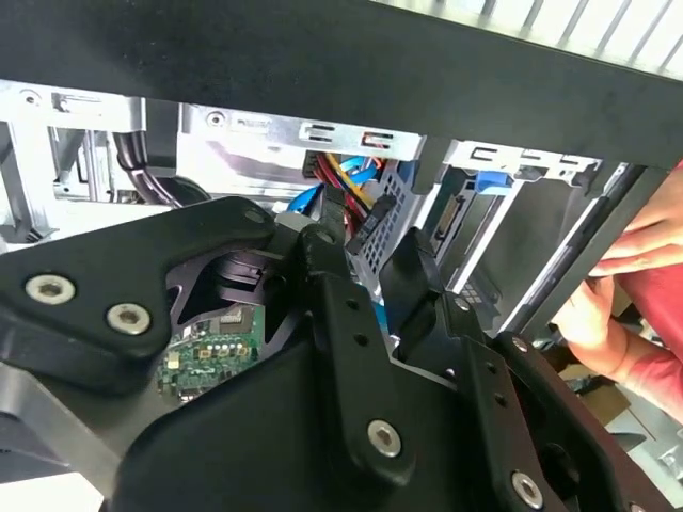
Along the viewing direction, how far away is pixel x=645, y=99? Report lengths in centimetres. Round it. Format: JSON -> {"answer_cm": 16}
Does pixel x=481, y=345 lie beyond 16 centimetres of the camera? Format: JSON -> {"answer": false}
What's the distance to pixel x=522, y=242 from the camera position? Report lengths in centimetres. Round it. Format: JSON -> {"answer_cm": 27}
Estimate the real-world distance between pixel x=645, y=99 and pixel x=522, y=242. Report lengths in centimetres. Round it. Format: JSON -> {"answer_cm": 12}
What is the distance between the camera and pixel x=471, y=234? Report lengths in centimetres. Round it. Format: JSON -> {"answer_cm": 22}
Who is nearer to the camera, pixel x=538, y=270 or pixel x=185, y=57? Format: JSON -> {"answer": "pixel x=185, y=57"}
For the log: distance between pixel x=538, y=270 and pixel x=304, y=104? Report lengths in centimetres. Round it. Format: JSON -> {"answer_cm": 17}
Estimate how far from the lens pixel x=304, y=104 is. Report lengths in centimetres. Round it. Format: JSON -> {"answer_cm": 13}
